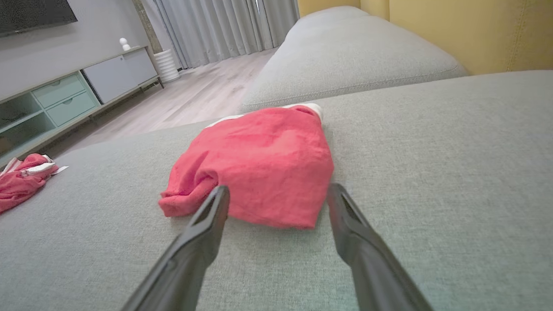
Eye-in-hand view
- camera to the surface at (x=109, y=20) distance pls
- about 2.77 meters
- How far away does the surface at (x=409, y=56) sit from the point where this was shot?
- about 0.59 meters
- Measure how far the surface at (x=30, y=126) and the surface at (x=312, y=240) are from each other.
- about 2.55 meters
